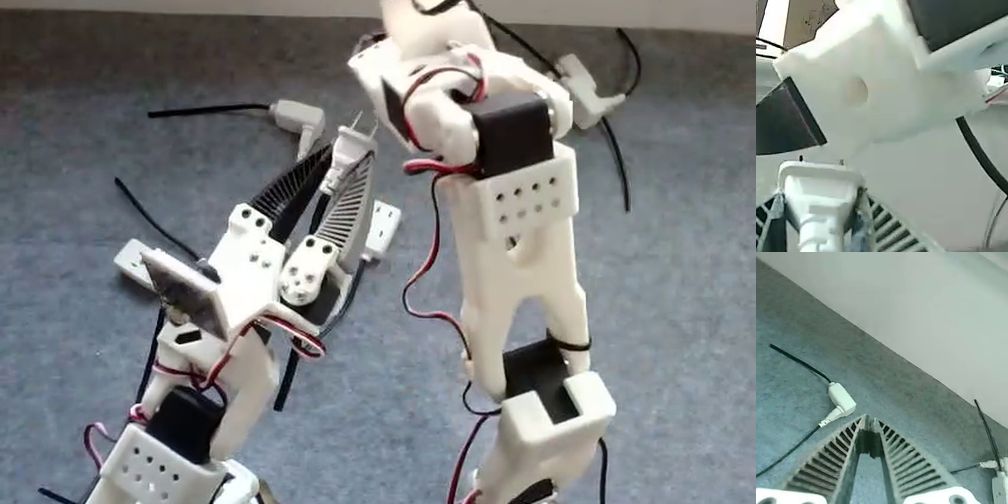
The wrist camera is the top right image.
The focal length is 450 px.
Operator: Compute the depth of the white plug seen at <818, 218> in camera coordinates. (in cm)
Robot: 12.5 centimeters
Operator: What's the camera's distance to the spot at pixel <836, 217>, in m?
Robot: 0.127 meters
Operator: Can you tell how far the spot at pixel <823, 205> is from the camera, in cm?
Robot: 12.7 centimeters
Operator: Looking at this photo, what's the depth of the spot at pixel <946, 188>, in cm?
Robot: 67.3 centimeters
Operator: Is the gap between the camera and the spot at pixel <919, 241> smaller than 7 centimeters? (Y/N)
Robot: N
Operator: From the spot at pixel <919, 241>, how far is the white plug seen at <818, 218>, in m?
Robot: 0.031 meters
